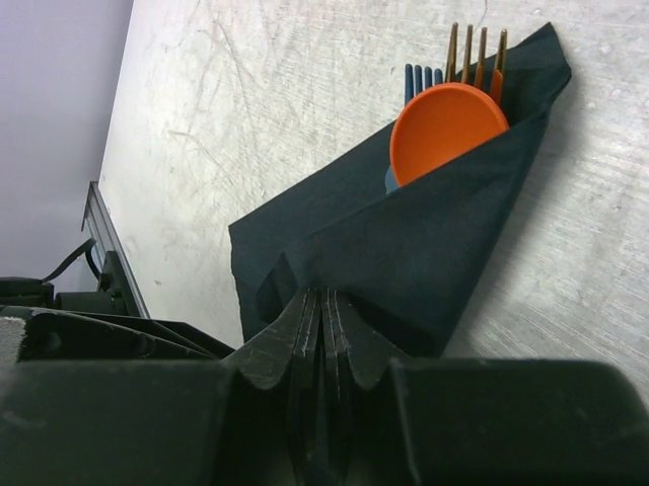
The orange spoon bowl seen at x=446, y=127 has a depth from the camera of 5.1 in.
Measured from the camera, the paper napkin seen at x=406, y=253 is 5.2 in away.
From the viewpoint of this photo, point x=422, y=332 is 5.2 in away.
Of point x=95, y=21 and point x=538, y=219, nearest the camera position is point x=538, y=219.
